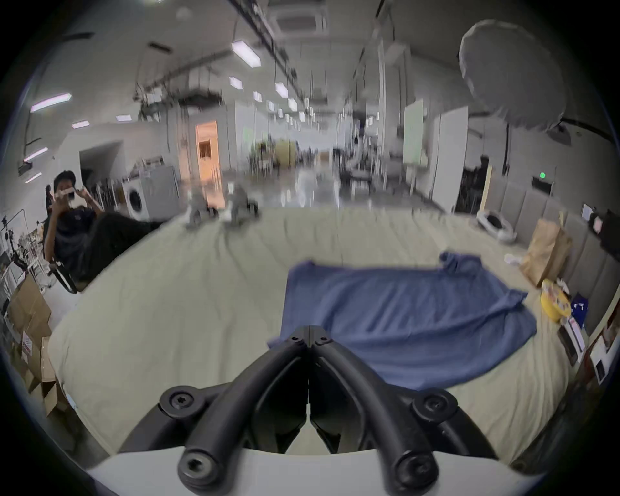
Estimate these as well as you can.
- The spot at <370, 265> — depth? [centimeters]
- 47.5 centimeters
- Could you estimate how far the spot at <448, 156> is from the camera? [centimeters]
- 222.3 centimeters
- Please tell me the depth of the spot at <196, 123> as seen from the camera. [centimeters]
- 513.7 centimeters
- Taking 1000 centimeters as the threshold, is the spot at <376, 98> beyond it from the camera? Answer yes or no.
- no
